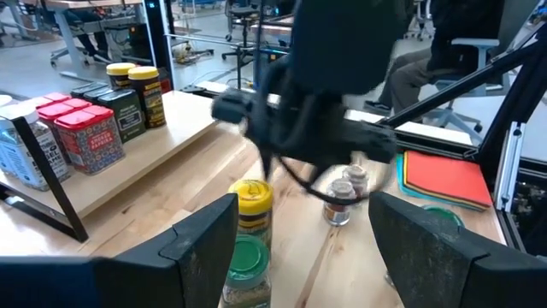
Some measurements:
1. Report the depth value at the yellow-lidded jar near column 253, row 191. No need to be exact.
29 centimetres
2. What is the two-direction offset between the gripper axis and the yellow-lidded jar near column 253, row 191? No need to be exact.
left 3 centimetres, down 8 centimetres
